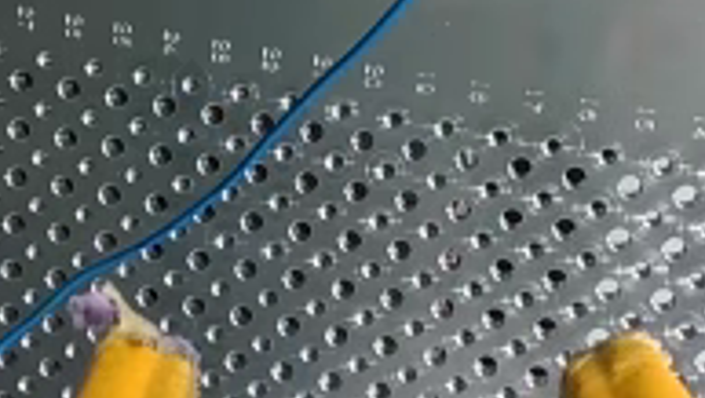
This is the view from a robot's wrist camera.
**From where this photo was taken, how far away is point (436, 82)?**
~0.403 meters.

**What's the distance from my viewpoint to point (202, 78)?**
~0.423 meters.

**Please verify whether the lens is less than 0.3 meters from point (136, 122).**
No.

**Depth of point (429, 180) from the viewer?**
~0.413 meters.

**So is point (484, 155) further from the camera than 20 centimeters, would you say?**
Yes.

